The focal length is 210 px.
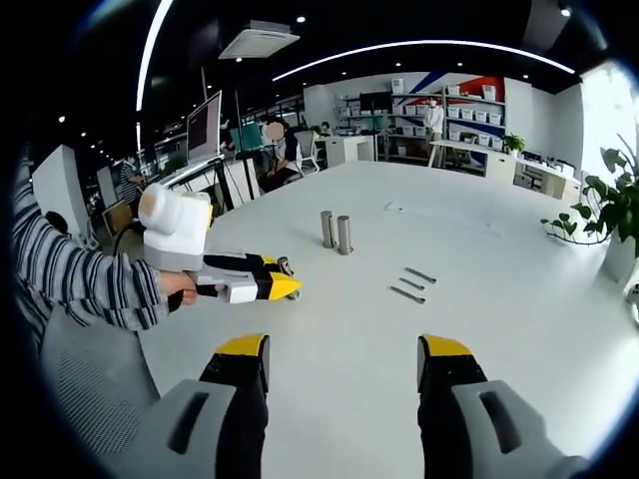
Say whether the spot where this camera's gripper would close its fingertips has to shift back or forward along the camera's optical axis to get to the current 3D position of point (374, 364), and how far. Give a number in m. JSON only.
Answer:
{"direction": "forward", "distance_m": 0.060}

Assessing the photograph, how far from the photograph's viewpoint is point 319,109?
5481 millimetres

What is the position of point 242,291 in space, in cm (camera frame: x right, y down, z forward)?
(-9.0, 4.7, 19.4)

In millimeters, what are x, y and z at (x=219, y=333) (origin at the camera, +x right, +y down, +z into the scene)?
(-146, 115, 228)

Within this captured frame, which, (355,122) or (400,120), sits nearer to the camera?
(400,120)

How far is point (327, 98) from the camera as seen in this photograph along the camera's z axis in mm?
5209

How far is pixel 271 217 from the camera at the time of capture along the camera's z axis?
53.2 centimetres

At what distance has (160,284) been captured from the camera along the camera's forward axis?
0.142 m

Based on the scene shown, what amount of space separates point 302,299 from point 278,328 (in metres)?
0.054

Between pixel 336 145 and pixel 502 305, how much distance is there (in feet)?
11.990

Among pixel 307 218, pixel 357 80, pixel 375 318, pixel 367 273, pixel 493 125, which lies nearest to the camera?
pixel 375 318

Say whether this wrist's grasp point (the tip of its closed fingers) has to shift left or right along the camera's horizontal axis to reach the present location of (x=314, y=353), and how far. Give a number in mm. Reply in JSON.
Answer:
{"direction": "left", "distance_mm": 24}

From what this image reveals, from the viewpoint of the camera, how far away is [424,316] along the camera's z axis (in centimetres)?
22.8

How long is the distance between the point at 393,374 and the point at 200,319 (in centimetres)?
26.1

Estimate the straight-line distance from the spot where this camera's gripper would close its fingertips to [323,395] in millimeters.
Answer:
88

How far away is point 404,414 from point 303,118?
683.0cm

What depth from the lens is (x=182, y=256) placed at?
0.492 feet

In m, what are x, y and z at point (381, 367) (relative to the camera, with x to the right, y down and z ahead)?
(0.049, 0.123, 0.181)

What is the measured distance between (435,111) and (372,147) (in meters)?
1.591

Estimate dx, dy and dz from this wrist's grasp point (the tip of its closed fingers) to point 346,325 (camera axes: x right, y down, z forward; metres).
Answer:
(0.013, 0.032, 0.107)

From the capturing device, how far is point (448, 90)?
3437 mm

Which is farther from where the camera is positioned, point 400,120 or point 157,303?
point 400,120

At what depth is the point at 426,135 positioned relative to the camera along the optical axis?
13.943ft

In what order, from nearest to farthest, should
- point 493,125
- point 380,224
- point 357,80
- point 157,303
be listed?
1. point 157,303
2. point 380,224
3. point 493,125
4. point 357,80

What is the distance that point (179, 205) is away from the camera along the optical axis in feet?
0.466

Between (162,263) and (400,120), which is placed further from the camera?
(400,120)

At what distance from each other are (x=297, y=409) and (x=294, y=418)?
1.0cm
